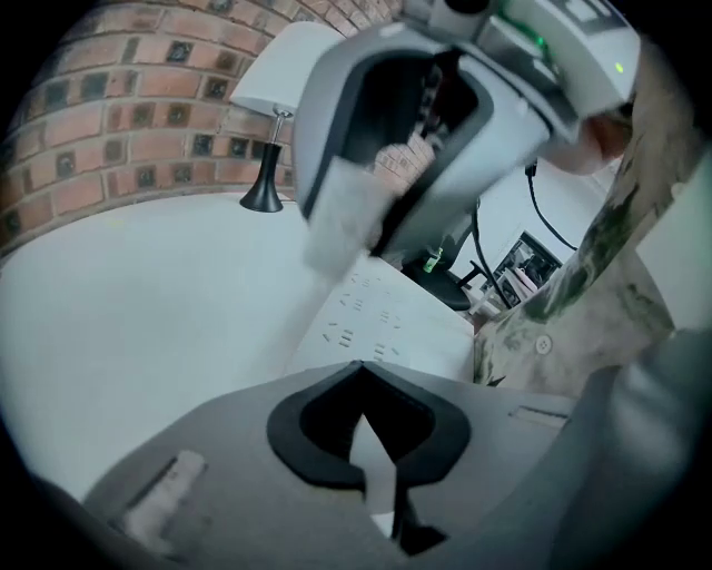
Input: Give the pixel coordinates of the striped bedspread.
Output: I can't tell, because I don't see any striped bedspread.
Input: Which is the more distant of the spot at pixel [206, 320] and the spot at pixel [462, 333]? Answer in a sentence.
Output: Of the spot at pixel [206, 320] and the spot at pixel [462, 333], the one sitting further away is the spot at pixel [462, 333].
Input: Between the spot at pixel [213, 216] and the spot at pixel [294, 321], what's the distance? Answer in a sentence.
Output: The actual distance between the spot at pixel [213, 216] and the spot at pixel [294, 321] is close to 0.246 m.
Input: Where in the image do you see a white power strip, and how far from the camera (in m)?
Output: [383, 316], 0.200 m
